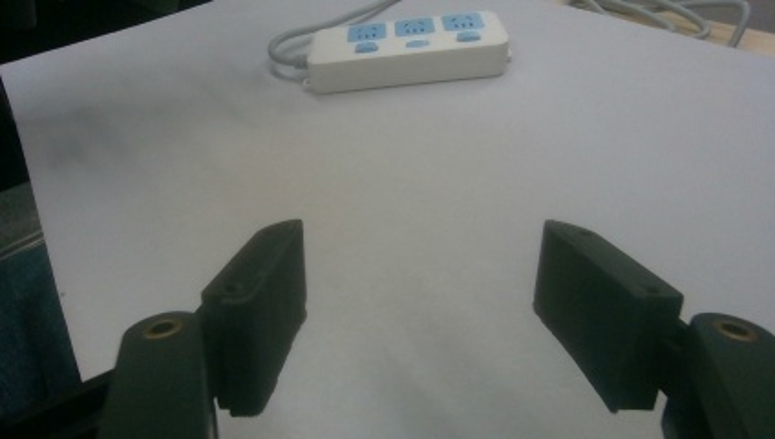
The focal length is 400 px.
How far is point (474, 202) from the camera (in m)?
0.238
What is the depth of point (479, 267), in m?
0.208
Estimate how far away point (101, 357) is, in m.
0.194
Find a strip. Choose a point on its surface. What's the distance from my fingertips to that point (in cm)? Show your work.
Where the fingertips would meet: pixel (418, 242), depth ≈ 11.2 cm
Strip: pixel (408, 52), depth ≈ 31.3 cm
Forward = object depth − fingertip depth = 31.3 − 11.2 = 20.1 cm
Right of the fingertips ≈ 0.8 cm
Down from the fingertips ≈ -13.8 cm
Distance = √(forward² + right² + down²) = √(20.1² + 0.8² + (-13.8)²) = 24.4 cm
